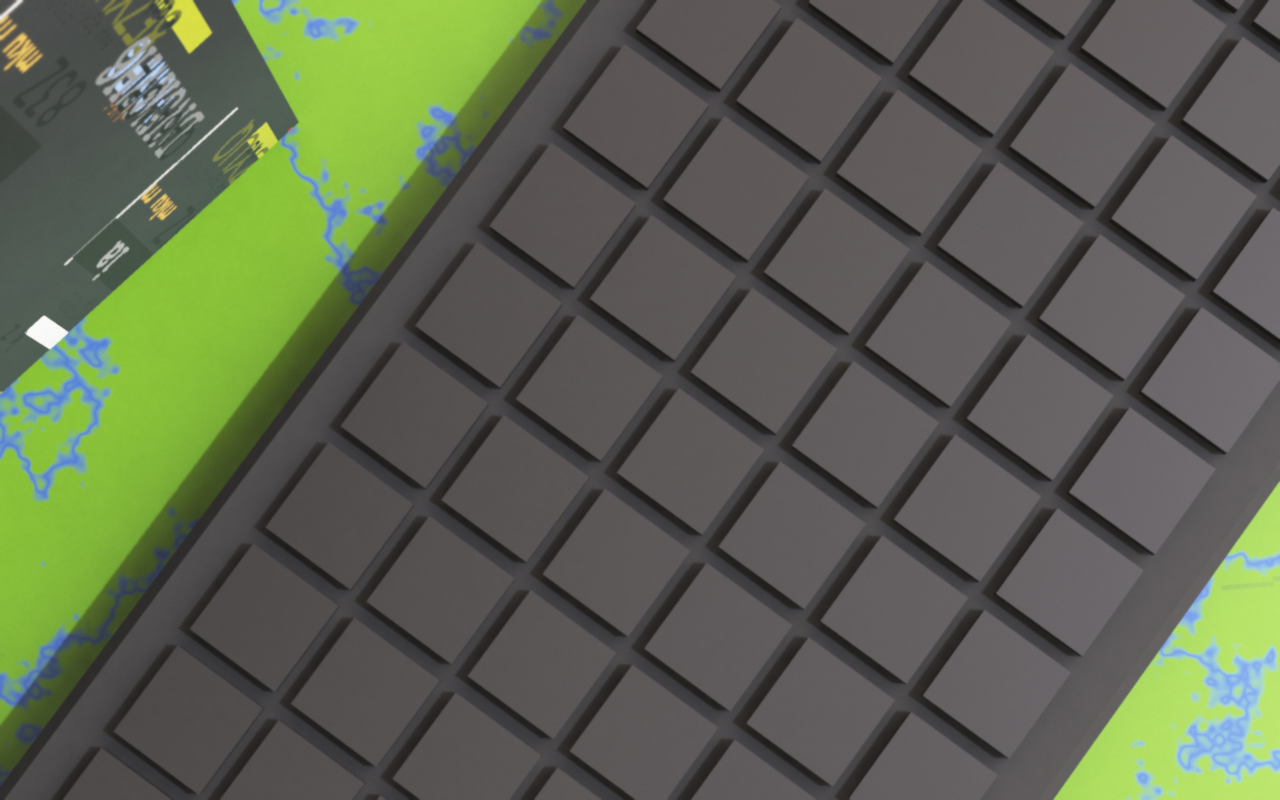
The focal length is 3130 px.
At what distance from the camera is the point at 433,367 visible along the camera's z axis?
47.6 cm

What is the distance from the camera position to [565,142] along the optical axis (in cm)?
48.2

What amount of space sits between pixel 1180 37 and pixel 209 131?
0.488ft

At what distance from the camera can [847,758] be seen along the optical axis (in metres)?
0.47

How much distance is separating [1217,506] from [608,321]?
97mm

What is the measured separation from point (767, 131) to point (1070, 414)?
6.4cm

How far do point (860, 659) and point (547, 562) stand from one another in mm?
50

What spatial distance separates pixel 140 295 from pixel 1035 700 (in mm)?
153

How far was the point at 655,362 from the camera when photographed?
47.9cm

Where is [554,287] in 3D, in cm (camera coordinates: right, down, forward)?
(-1.3, -1.7, 48.0)

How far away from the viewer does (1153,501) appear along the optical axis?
0.47 metres

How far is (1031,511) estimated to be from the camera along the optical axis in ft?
1.56

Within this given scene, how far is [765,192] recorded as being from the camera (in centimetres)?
47.8

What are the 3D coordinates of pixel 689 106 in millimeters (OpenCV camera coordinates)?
(8, -45, 480)

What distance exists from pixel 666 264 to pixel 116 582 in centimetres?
10.0

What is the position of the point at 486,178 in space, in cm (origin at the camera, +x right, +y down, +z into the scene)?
(-2.4, -3.4, 48.2)

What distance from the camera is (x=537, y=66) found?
0.48 m

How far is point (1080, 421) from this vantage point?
0.47 m
